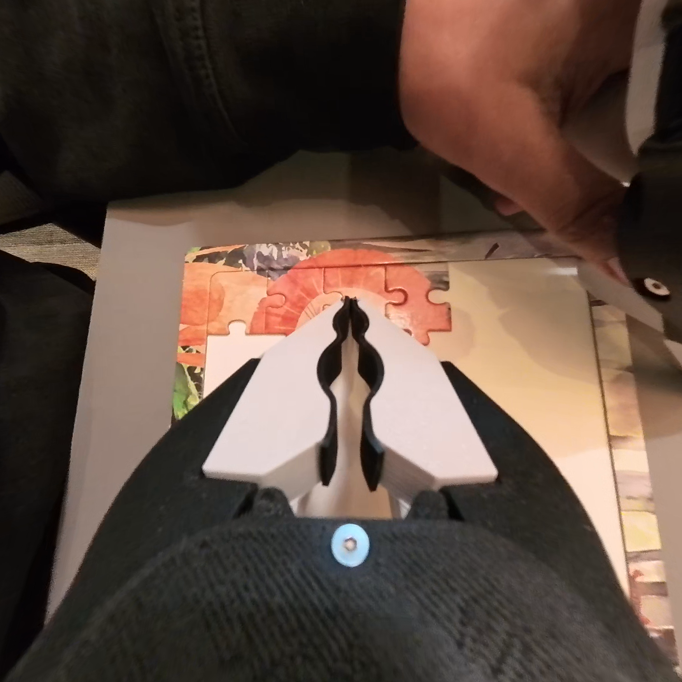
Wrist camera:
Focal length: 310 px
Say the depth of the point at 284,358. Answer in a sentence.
The depth is 3.8 in.
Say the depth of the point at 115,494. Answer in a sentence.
The depth is 6.6 in.
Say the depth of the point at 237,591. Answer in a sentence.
The depth is 1.8 in.
